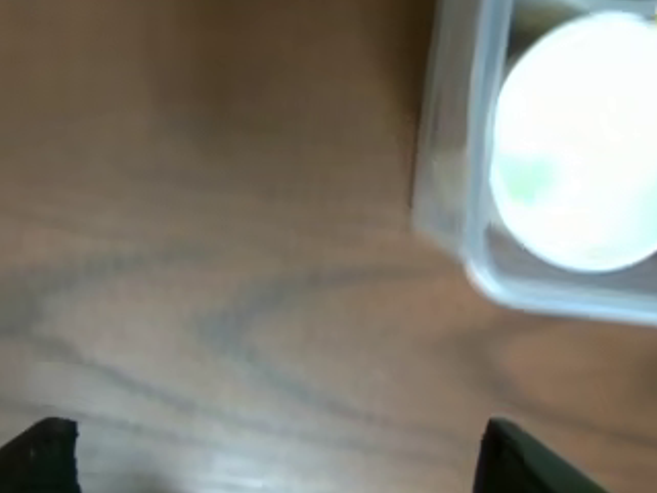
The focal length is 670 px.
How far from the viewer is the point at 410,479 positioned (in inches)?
12.07

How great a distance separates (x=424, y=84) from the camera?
11.16 inches

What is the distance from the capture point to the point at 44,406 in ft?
0.896

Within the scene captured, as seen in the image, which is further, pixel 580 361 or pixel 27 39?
pixel 580 361

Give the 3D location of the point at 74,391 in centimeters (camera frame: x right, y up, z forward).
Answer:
(-10.7, -6.1, 27.5)

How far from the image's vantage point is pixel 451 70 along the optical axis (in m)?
0.286

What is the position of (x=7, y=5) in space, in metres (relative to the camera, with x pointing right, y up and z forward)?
(-0.127, 0.095, 0.249)

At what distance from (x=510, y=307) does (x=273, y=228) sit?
11.2cm

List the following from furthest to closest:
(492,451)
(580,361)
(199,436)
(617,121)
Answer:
1. (580,361)
2. (199,436)
3. (617,121)
4. (492,451)

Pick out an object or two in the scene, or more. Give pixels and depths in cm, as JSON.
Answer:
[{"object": "white cup", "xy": [604, 144], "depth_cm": 20.8}]

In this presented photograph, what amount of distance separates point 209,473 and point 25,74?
0.184m

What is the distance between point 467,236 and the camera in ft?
0.626

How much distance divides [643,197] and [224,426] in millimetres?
186

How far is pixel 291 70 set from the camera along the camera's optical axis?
0.273 m

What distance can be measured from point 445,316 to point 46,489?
0.230 meters

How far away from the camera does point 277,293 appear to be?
0.284 meters

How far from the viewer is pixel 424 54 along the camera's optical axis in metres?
0.282

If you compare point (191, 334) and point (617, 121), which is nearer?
point (617, 121)
